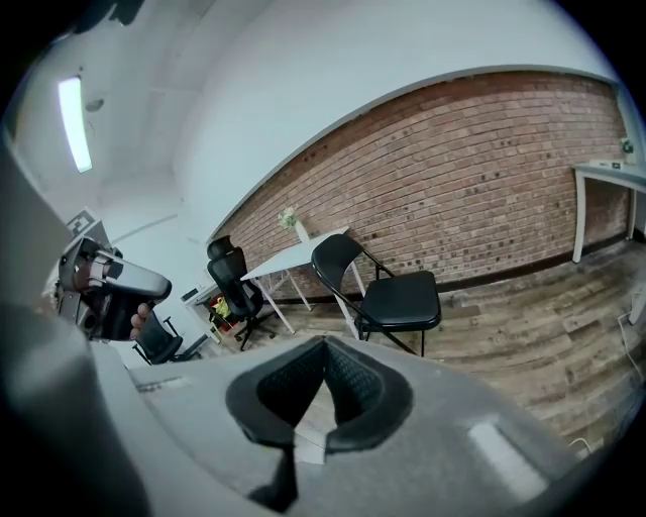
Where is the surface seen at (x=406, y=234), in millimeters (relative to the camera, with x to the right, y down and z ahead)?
(580, -172, 1018)

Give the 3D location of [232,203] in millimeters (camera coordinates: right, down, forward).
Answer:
(-1020, -607, 1475)

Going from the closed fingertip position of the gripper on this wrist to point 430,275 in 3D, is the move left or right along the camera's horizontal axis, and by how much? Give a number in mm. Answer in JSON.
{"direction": "right", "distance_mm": 568}

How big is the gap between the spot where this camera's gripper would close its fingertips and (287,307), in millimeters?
2043

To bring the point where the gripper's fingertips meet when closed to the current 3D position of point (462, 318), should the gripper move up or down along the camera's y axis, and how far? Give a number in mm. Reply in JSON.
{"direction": "down", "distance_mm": 336}

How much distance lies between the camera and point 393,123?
2.382 feet

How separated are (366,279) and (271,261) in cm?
86.3

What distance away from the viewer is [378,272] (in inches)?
37.27

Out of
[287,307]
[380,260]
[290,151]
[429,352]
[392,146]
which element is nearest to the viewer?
[429,352]

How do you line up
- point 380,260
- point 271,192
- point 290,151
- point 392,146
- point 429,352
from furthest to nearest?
1. point 271,192
2. point 380,260
3. point 290,151
4. point 392,146
5. point 429,352

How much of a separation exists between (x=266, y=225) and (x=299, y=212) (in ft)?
1.572

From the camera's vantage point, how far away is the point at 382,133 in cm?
78.6

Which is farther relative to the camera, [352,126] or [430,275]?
[352,126]

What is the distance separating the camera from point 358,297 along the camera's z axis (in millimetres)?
1460

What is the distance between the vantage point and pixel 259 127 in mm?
945

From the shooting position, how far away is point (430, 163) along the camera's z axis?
74.5 cm

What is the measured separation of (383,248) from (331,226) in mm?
455

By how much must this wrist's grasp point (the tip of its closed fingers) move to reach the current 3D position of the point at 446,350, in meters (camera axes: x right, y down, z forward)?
(0.685, 0.464, 0.539)

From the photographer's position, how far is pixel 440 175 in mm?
747

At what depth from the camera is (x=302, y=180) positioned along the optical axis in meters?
1.179

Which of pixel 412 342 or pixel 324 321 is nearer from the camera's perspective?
pixel 412 342

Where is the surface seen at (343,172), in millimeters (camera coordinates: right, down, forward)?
(131, -626, 1014)

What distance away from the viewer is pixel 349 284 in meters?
1.445

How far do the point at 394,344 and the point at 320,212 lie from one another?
1.127m

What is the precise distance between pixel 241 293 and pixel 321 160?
4.571ft

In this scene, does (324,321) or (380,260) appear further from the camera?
(324,321)

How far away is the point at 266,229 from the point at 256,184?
526 millimetres
